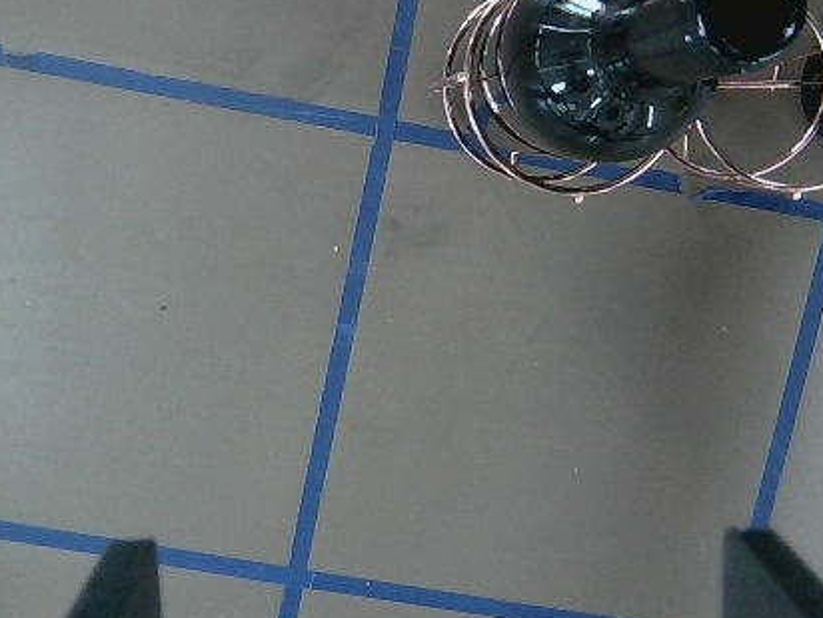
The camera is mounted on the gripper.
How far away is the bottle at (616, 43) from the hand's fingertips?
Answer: 16.5 centimeters
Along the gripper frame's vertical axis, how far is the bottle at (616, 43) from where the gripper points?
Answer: up 9.7 centimeters
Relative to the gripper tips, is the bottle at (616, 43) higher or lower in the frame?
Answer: higher
